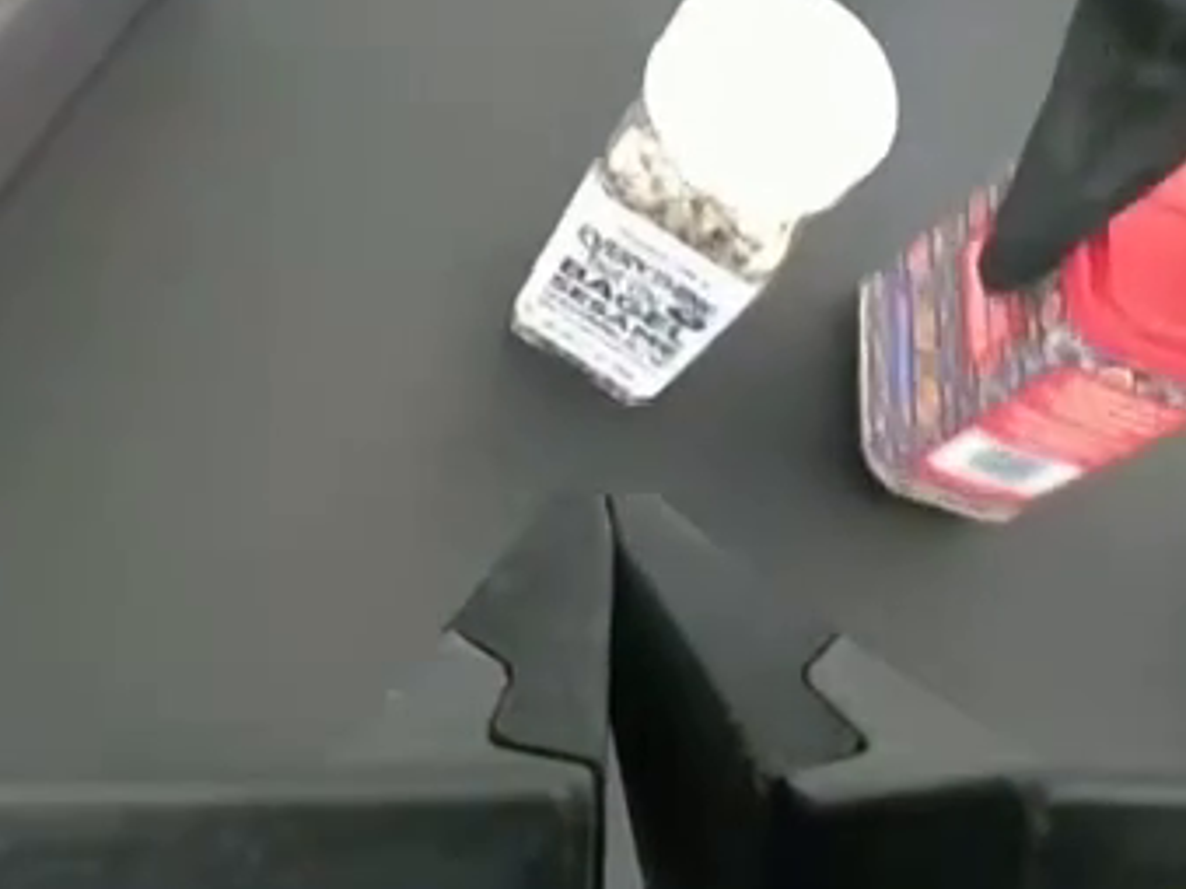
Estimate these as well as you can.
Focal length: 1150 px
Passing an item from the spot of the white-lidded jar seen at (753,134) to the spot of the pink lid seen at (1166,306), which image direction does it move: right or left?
right
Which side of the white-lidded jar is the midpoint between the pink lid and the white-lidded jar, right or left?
right
